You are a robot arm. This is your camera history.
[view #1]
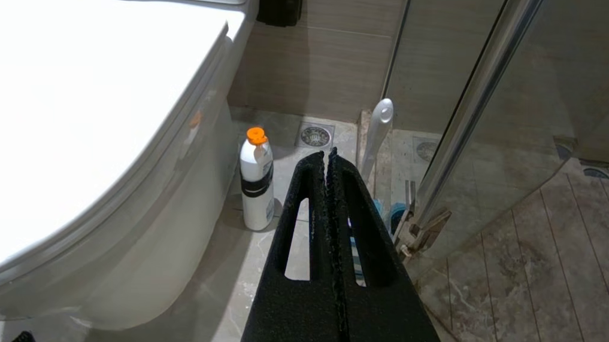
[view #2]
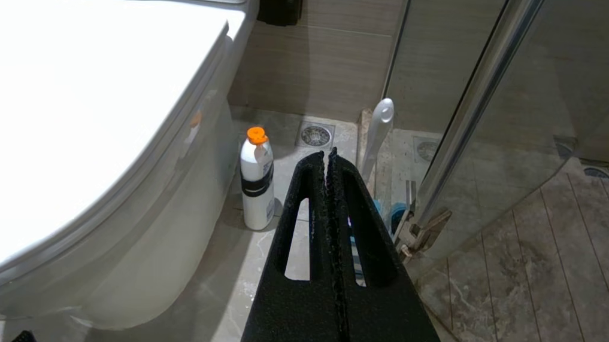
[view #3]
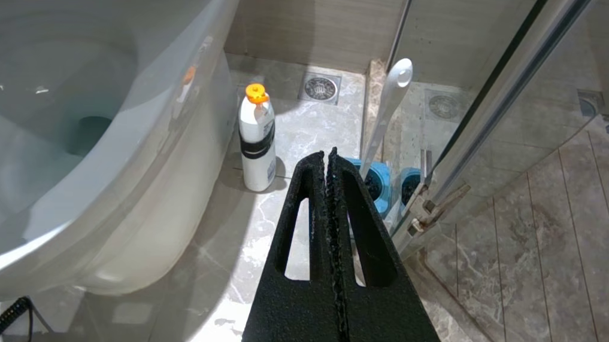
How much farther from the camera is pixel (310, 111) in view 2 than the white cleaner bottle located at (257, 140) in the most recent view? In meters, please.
0.397 m
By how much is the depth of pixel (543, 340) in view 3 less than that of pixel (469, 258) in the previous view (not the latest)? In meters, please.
0.135 m
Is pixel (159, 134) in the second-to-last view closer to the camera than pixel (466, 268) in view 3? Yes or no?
Yes
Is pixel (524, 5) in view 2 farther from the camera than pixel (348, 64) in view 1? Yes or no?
No
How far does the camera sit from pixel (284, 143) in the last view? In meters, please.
Roughly 0.824 m
